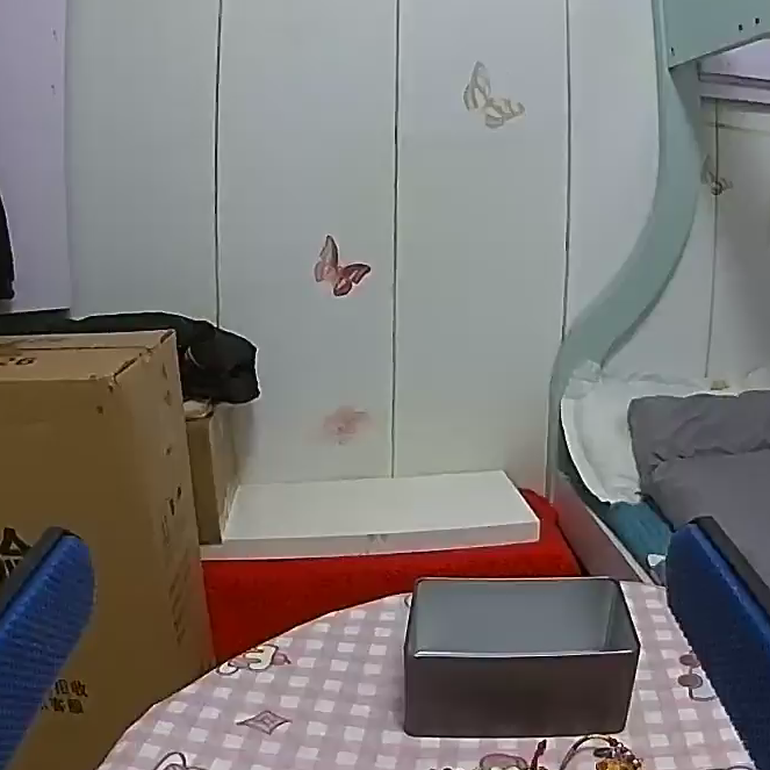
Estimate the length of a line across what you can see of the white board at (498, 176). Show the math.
Actual span ≈ 38.6 cm
Edges: (397, 175), (566, 177)
Apparent span = √((566 - 397)² + (177 - 175)²) = 169 px
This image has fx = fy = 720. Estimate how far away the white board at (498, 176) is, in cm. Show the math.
Distance = focal length · actual span / apparent span = 720 · 38.6 / 169 = 164.4 cm
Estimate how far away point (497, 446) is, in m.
1.683
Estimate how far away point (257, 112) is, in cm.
151.2
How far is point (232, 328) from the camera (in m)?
1.586
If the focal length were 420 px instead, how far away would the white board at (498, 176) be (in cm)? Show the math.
Distance = focal length · actual span / apparent span = 420 · 38.6 / 169 = 95.9 cm
